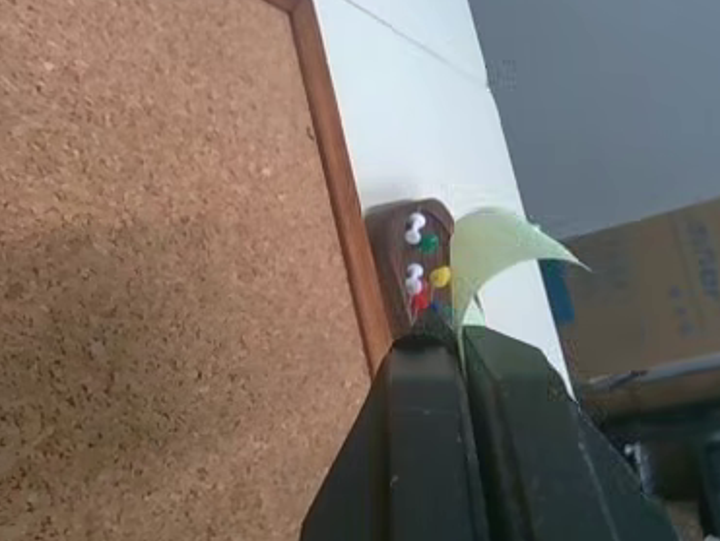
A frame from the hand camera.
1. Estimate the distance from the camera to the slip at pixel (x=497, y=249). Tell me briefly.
It's roughly 117 mm from the lens.
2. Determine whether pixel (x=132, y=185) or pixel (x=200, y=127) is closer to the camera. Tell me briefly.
The nearer one is pixel (x=132, y=185).
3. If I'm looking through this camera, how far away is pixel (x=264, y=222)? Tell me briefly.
Roughly 226 mm.
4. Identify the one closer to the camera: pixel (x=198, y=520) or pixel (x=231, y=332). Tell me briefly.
Pixel (x=198, y=520) is closest.
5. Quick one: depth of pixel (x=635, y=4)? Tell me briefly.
That's 640 mm.
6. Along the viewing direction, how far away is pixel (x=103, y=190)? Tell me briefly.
Approximately 171 mm.
